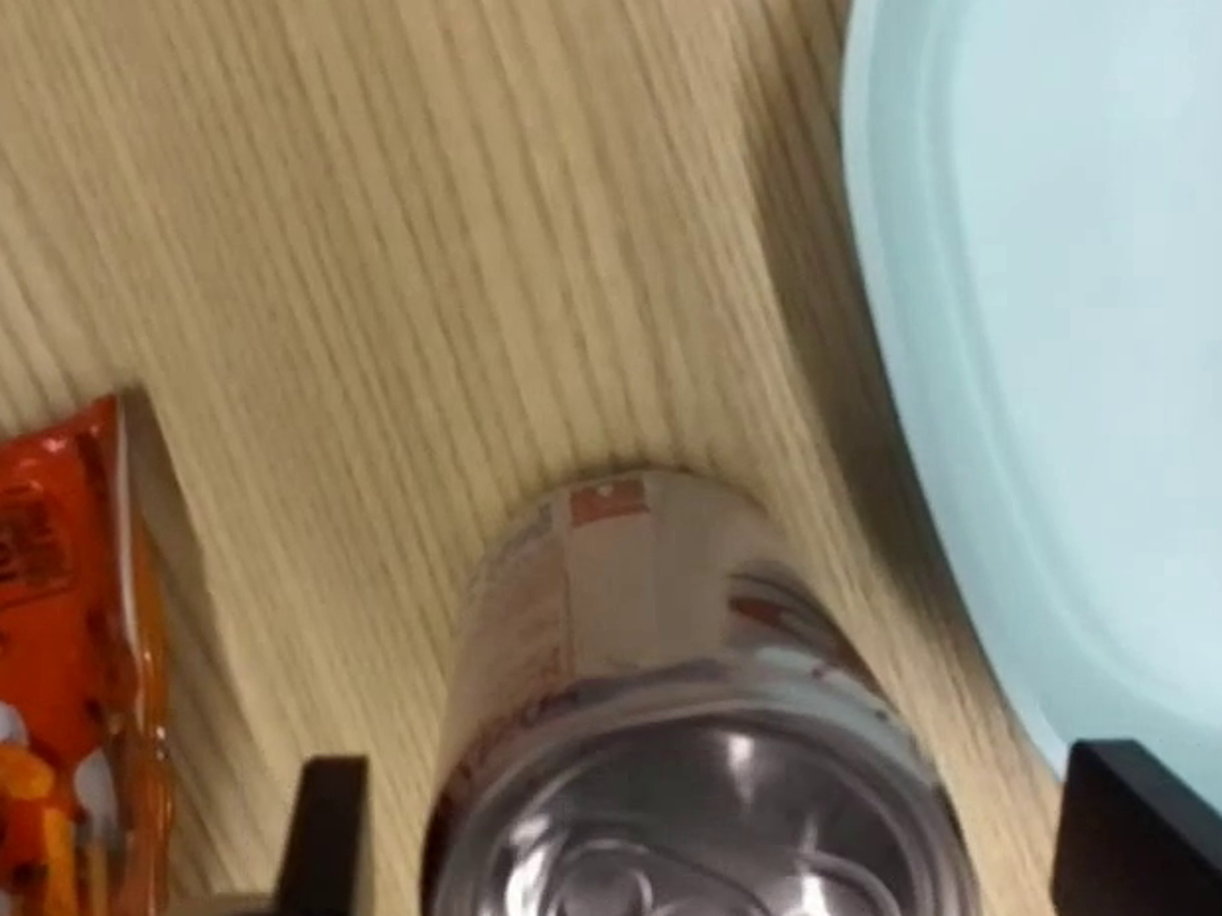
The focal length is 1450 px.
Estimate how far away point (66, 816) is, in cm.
22.1
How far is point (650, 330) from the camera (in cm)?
23.0
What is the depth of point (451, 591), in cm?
24.6
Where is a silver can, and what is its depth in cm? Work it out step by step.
Location: (697, 875)
Edges: (437, 803), (946, 803)
Apparent size = 946 - 437 = 509 px
Real size ≈ 4.7 cm
Distance from the camera = focal length * real size / apparent size = 1450 * 4.7 / 509 = 13.4 cm
